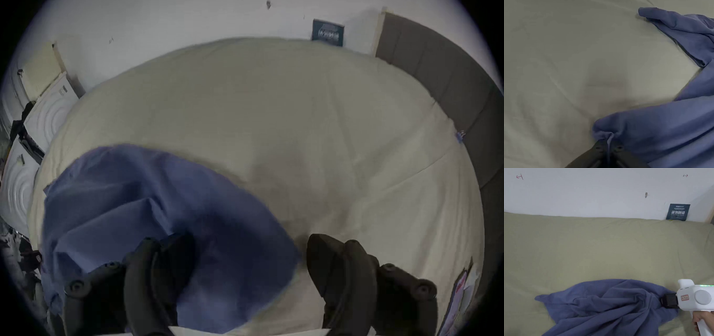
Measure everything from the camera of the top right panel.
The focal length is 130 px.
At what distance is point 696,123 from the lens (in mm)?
113

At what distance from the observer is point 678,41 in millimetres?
176

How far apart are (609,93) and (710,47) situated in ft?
0.66

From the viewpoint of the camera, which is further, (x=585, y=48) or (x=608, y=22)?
(x=608, y=22)

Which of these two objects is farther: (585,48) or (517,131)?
(585,48)

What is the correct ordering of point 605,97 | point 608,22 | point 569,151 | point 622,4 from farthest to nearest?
point 622,4 > point 608,22 > point 605,97 > point 569,151

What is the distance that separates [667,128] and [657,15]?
0.18m

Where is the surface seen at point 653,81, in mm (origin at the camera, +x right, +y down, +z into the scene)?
(54, -3, 145)

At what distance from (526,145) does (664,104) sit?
153 millimetres

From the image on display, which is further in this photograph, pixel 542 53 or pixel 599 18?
pixel 599 18

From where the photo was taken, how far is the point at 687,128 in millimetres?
112

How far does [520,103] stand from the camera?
0.13 metres

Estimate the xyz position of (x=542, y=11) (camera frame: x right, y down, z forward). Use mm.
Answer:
(-148, -162, 225)

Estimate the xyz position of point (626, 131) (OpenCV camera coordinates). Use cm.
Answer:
(1.7, 4.4, 11.1)

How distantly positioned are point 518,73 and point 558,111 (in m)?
0.09

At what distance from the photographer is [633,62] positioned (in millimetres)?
157

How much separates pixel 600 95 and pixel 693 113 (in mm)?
105

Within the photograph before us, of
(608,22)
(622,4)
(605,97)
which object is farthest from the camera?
(622,4)

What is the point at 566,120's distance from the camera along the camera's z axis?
122 mm

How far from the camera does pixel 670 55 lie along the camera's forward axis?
0.542 ft

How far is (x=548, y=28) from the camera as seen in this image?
192 mm

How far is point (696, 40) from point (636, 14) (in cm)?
12.0

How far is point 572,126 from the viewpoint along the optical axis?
0.12 metres
